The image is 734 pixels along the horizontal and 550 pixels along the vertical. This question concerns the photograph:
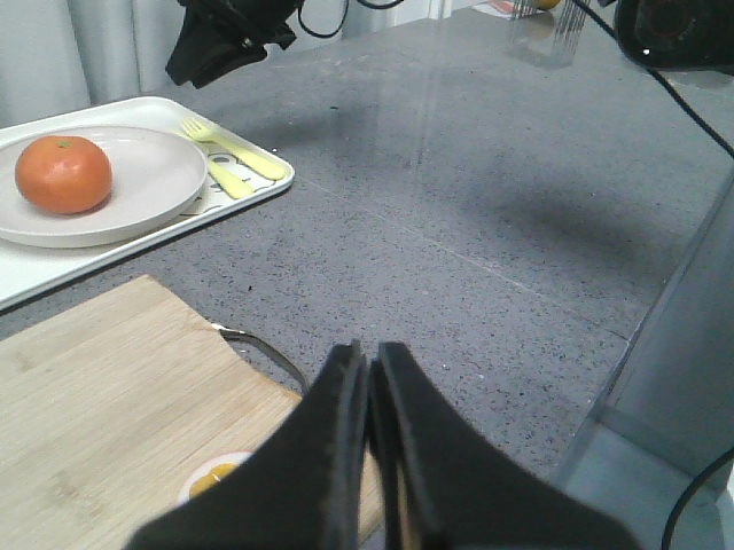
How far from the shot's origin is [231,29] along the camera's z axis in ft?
1.592

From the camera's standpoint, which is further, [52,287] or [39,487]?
[52,287]

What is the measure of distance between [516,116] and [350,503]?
755 millimetres

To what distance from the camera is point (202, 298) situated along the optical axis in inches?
16.51

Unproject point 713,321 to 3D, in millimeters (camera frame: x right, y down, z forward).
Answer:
(588, 122, 965)

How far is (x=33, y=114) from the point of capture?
652mm

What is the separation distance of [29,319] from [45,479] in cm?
14.5

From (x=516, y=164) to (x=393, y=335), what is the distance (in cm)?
32.8

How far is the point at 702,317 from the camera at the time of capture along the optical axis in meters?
0.975

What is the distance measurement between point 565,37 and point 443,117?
0.554m

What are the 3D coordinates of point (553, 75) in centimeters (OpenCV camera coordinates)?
(30.4, -28.6, 92.8)

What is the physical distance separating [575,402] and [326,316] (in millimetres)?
179

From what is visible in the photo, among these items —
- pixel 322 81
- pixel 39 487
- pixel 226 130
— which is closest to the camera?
pixel 39 487

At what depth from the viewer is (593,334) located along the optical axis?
0.422 m

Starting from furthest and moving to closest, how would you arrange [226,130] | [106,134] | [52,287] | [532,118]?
1. [532,118]
2. [226,130]
3. [106,134]
4. [52,287]

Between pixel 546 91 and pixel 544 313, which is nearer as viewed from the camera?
pixel 544 313

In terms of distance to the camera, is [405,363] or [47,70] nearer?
[405,363]

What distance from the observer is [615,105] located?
828 mm

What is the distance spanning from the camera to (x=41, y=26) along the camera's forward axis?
23.98 inches

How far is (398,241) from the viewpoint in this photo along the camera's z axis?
1.640 feet

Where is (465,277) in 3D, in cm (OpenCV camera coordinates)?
(8.0, 2.3, 46.4)

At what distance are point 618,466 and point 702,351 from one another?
1.039 feet

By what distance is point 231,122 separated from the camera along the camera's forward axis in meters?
0.680
